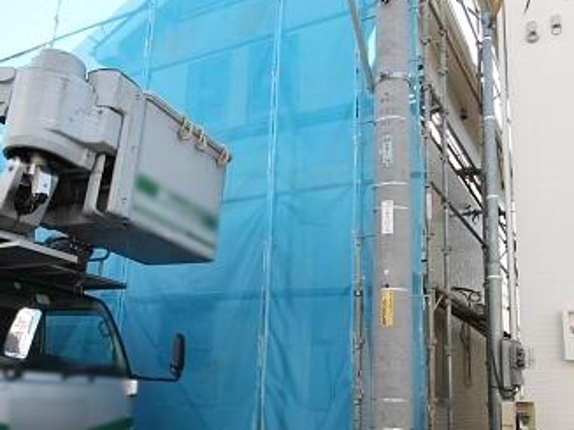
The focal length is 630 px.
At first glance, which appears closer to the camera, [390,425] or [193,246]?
[193,246]

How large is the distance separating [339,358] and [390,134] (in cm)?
202

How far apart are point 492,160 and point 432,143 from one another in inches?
26.7

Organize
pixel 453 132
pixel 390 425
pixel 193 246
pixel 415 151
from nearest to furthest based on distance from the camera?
pixel 193 246 < pixel 390 425 < pixel 415 151 < pixel 453 132

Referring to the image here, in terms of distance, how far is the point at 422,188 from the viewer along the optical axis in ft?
18.4

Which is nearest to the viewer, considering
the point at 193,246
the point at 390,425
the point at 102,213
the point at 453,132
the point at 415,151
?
the point at 193,246

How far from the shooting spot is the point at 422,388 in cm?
509

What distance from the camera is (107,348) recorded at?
8.61 feet

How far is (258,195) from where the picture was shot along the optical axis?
239 inches

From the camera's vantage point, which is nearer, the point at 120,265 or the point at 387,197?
the point at 387,197

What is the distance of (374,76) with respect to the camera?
4.39 meters

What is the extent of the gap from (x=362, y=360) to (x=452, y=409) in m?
1.67

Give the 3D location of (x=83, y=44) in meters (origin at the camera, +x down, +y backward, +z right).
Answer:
(-2.22, -8.27, -2.67)

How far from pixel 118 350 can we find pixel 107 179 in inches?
37.6

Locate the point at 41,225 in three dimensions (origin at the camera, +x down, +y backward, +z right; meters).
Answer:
(0.05, -3.12, -1.24)

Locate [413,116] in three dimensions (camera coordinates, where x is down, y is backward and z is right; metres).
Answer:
(-0.86, -5.74, 1.11)

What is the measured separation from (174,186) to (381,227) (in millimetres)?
1946

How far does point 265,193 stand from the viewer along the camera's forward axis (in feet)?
19.8

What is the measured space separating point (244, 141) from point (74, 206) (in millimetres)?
3456

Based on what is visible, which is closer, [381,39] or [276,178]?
[381,39]

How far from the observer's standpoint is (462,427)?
7.05m

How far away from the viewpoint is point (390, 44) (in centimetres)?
431

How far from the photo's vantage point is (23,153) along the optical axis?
267 cm
